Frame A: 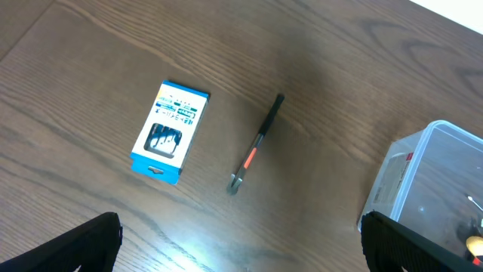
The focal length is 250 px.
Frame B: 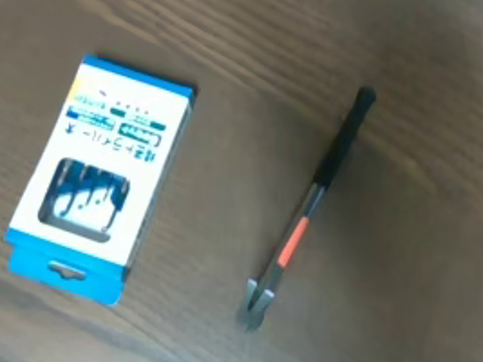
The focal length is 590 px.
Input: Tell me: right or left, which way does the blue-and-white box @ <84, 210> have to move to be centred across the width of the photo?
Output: right
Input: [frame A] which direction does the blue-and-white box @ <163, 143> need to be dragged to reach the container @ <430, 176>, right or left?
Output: right
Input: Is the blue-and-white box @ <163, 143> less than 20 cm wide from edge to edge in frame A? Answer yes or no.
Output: yes
